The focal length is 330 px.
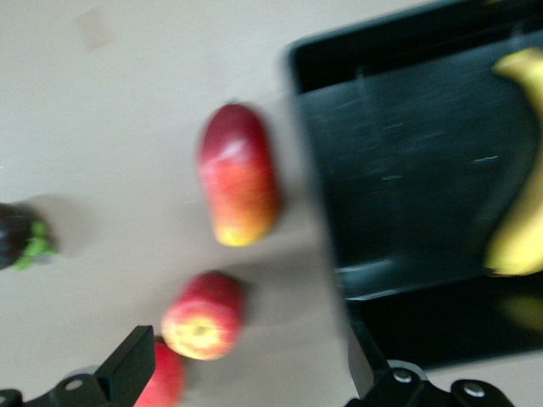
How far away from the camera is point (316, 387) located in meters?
0.36

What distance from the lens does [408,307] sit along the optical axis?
1.000ft

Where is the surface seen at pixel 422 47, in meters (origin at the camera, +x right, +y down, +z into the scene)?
(0.123, -0.134, 0.272)

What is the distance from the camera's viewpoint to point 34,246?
0.31 m

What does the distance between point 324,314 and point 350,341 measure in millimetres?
205

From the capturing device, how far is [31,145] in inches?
12.17

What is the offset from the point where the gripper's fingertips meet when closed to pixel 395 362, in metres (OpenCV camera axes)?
(0.096, 0.048, 0.067)

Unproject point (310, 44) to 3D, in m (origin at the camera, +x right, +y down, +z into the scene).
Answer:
(0.021, -0.097, 0.195)

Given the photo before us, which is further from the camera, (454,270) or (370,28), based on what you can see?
(454,270)

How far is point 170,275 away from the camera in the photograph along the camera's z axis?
33.6 centimetres

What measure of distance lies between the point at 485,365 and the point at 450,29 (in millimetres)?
332

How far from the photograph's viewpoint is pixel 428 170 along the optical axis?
300mm

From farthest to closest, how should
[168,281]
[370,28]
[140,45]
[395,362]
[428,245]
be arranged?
[168,281] > [428,245] > [140,45] > [395,362] > [370,28]

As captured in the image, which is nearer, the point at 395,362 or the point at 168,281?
the point at 395,362

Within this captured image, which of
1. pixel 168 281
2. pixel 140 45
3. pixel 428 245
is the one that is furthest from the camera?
pixel 168 281

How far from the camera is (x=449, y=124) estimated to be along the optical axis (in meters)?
0.29

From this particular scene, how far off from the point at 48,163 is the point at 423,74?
13.93 inches

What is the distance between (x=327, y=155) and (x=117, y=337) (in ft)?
0.97

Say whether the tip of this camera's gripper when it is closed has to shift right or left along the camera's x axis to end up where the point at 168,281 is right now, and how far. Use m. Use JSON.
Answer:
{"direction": "left", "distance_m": 0.098}

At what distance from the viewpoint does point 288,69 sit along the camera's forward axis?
0.21m

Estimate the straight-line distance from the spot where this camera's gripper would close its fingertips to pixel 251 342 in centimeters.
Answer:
20.3

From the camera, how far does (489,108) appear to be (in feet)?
0.94

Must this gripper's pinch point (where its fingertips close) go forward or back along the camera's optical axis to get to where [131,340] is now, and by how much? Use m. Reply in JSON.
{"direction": "back", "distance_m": 0.032}

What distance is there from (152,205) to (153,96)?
0.334 feet

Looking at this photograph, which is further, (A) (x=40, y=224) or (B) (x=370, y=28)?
(A) (x=40, y=224)

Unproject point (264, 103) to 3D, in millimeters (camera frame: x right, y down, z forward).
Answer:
(-9, -93, 293)

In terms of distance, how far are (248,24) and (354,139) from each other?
13.5 cm
